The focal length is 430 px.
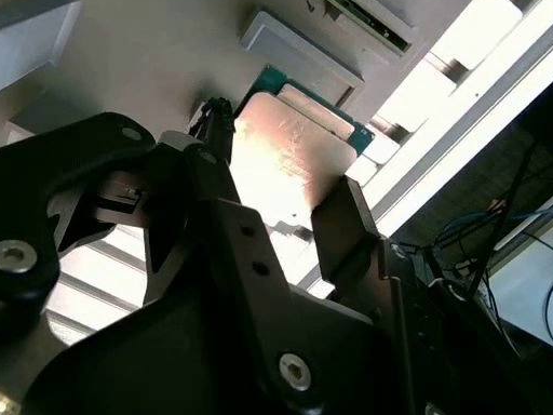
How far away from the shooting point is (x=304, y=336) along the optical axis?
74 mm

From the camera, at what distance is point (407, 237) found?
1336mm

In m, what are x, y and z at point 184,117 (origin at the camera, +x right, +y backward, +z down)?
(-0.046, -0.210, -0.045)

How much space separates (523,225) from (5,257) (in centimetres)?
113.3

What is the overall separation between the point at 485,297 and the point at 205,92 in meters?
1.245

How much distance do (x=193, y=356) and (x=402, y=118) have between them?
0.184 m

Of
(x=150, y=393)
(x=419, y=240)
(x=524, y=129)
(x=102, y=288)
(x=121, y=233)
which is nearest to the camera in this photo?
(x=150, y=393)

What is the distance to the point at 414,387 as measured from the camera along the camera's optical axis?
7.6cm

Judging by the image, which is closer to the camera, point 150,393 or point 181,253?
point 150,393

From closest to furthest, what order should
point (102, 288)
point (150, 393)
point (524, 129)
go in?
point (150, 393), point (102, 288), point (524, 129)

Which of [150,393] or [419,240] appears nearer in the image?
[150,393]

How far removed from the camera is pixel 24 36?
0.485 feet

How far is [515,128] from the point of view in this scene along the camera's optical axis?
113.4 centimetres

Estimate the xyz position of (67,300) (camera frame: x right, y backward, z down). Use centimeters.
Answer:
(-14.5, -29.0, 6.5)

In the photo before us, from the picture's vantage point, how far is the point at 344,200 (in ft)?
0.488

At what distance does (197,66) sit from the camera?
0.644ft

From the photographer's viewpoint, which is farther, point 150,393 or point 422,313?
point 422,313

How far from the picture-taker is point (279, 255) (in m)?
0.270

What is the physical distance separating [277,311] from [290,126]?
0.080 meters

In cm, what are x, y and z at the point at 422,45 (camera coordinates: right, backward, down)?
(6.6, -19.3, -7.3)

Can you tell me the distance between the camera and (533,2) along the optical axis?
0.629 feet

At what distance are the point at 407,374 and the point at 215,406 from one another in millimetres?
35

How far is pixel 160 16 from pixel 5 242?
0.488 feet
